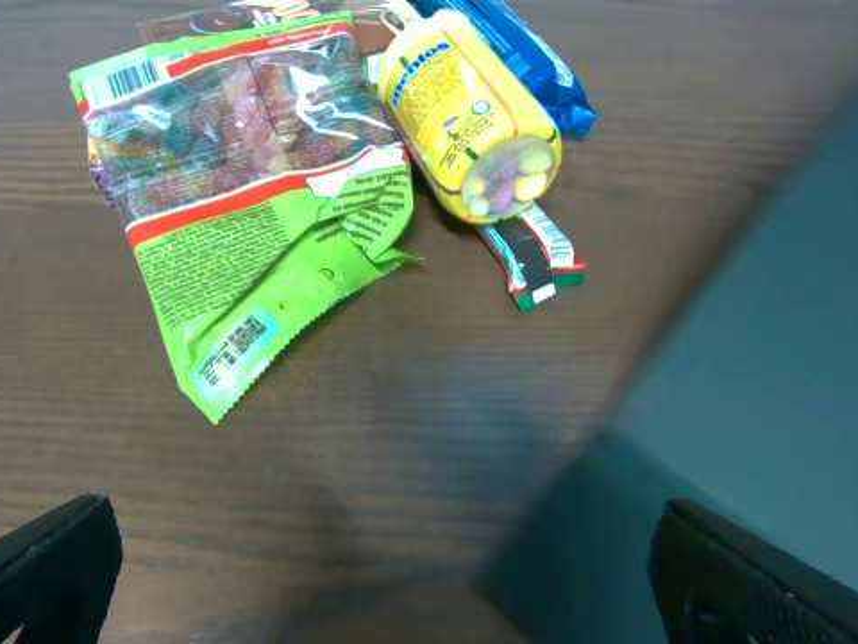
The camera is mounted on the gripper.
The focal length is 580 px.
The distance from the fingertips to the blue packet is 12 inches.
